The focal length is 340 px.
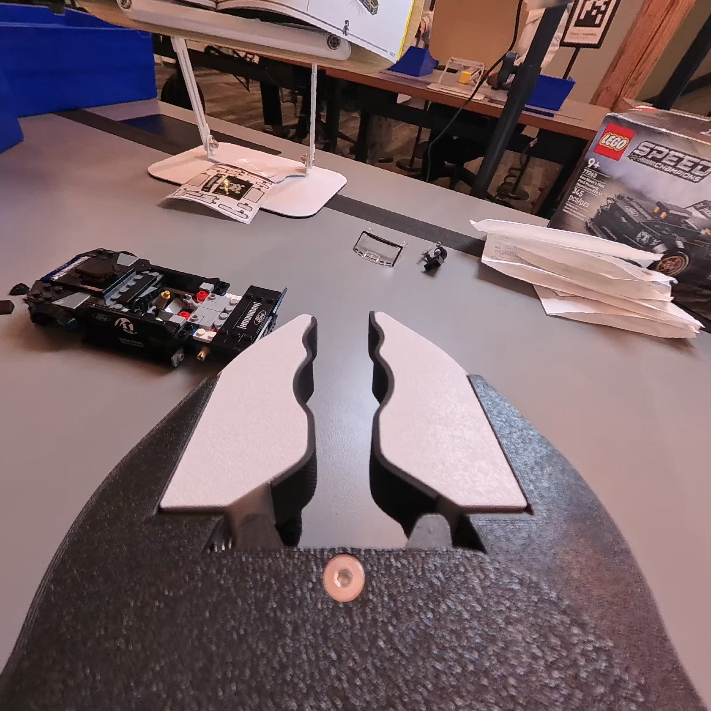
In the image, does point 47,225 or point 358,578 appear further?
point 47,225

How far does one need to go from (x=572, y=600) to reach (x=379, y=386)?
0.063m

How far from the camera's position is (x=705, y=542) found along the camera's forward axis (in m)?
0.203

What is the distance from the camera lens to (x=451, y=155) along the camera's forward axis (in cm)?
198.0

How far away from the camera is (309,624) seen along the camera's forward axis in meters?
0.046

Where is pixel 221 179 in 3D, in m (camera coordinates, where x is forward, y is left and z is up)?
(0.390, 0.160, 0.210)

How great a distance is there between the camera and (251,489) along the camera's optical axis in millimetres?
66

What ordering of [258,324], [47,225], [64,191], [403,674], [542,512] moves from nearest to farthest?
[403,674], [542,512], [258,324], [47,225], [64,191]

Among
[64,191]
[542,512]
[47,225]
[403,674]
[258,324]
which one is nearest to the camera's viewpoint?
[403,674]

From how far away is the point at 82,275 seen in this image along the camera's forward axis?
0.721ft

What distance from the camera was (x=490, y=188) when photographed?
2.716 m

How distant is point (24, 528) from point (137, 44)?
76.7 centimetres

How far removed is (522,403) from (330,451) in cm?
14.5

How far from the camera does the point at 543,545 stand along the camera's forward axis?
60 mm

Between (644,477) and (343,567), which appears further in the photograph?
(644,477)

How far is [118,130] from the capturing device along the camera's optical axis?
0.488 meters

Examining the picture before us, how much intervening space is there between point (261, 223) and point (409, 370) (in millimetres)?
332

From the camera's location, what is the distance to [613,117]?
1.177 feet

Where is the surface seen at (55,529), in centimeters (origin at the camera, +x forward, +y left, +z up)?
(15.2, 13.5, -7.7)

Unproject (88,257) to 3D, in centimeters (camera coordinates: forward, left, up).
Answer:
(23.7, 19.3, 7.2)

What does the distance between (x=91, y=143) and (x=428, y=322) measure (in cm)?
52.0

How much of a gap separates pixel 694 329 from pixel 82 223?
58.6 cm

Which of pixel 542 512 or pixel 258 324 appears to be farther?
pixel 258 324
